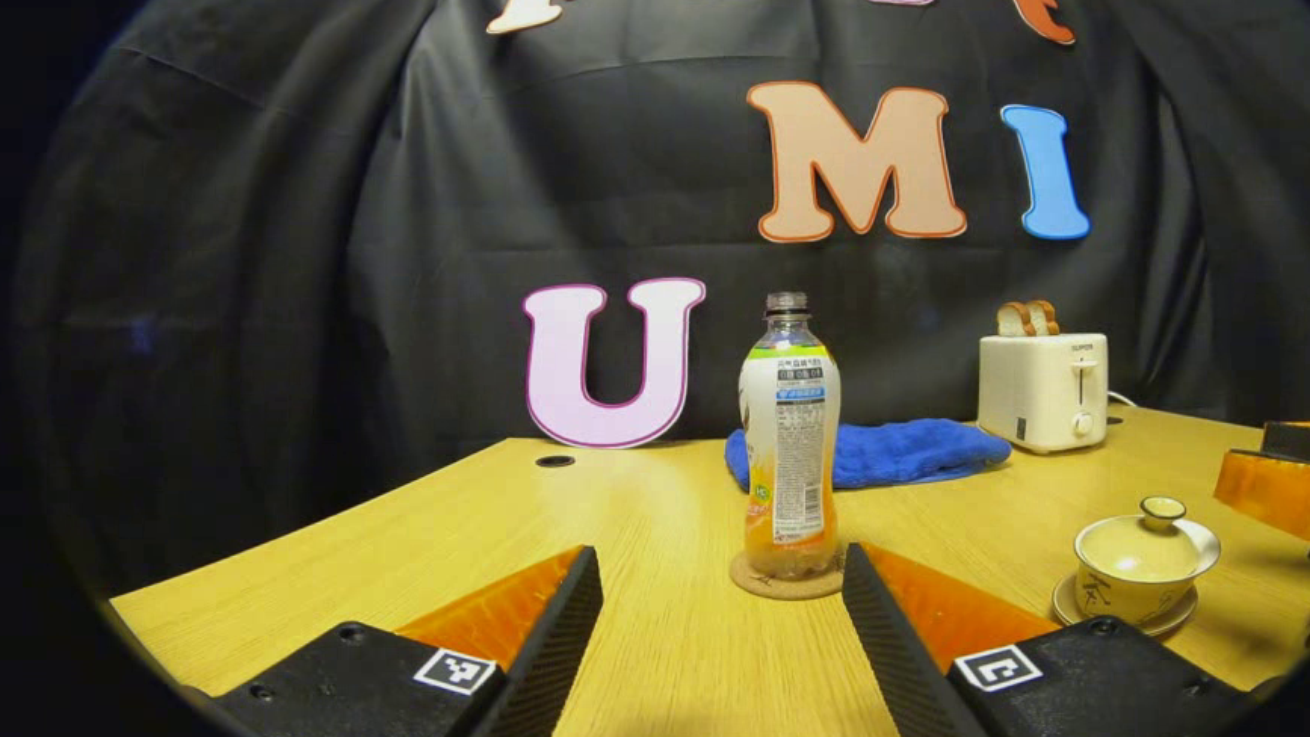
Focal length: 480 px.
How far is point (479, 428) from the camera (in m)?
0.713
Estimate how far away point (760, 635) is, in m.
0.222
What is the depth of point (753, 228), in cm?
71.3
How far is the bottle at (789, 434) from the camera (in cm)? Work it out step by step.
True span ≈ 5.3 cm
Opposite edges: (745, 434), (836, 434)
Apparent span = 836 − 745 = 91 px
Distance = focal length × true span ÷ apparent span = 480 × 5.3 ÷ 91 = 28.0 cm
